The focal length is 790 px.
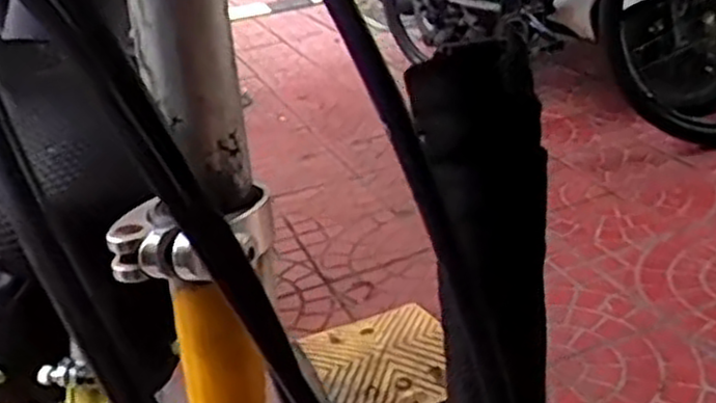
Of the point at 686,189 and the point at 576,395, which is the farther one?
the point at 686,189

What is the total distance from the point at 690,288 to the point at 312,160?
3.599 feet

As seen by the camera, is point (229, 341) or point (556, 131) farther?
point (556, 131)

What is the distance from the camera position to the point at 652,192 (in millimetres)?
1886

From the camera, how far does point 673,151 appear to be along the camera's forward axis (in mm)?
2111

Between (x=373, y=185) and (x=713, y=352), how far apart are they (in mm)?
1024

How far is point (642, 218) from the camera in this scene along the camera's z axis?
5.786ft

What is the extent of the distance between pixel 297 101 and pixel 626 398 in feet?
5.85

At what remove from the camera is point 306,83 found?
285.3cm

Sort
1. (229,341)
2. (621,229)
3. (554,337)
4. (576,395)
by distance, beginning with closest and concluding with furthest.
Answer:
(229,341) < (576,395) < (554,337) < (621,229)

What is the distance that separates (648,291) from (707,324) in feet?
0.52

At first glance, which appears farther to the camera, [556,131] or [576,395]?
[556,131]

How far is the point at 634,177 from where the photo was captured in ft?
6.49

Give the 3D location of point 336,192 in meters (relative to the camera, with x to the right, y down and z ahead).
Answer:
(-0.054, -0.024, 2.080)

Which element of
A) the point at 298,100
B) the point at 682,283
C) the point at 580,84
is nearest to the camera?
the point at 682,283

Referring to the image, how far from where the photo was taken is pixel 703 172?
1.98 metres

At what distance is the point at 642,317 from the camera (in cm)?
145.7

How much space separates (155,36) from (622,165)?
195.7 centimetres

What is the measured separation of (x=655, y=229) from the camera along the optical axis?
170.8 centimetres

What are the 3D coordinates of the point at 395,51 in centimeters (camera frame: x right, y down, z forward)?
(13.8, -54.2, 284.1)

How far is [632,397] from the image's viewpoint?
124.4 cm

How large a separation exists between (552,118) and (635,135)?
0.24 metres

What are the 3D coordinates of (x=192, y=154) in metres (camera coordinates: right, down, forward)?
(-0.050, -0.014, 0.244)
